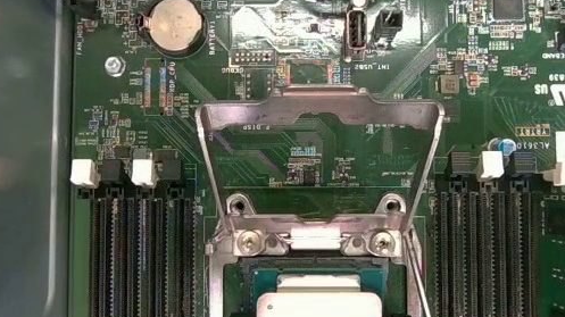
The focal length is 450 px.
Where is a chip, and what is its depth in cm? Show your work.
Position in the image: (507, 0)
Edge pixels: (492, 4), (523, 4)
Span in the image = 523 - 492 = 31 px
Real span ≈ 1.1 cm
Depth = focal length × real span / span in the image = 450 × 1.1 / 31 = 16.0 cm
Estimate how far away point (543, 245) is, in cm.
15.2
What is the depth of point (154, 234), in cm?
16.1
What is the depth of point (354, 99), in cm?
10.9
